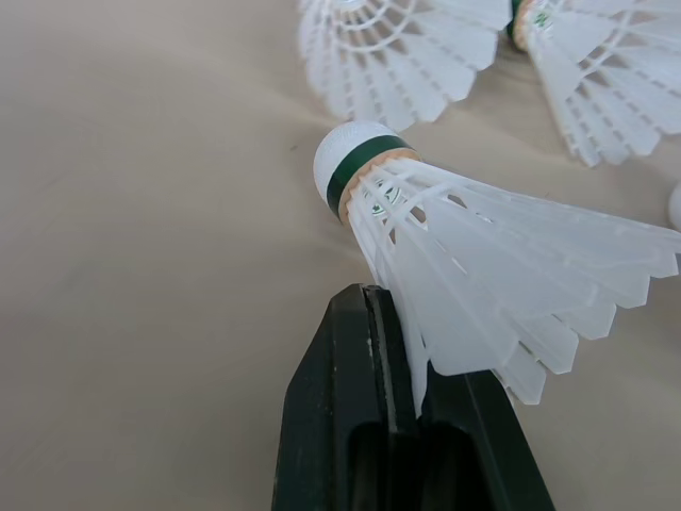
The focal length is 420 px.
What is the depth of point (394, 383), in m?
0.063
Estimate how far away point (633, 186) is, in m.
0.123
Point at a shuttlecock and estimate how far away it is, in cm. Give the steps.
Position in the image: (388, 61)
Opposite edges: (306, 65), (488, 65)
Apparent span = 488 - 306 = 182 px
Physical span ≈ 5.8 cm
Depth = focal length × physical span / apparent span = 420 × 5.8 / 182 = 13.4 cm
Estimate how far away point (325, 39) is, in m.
0.138
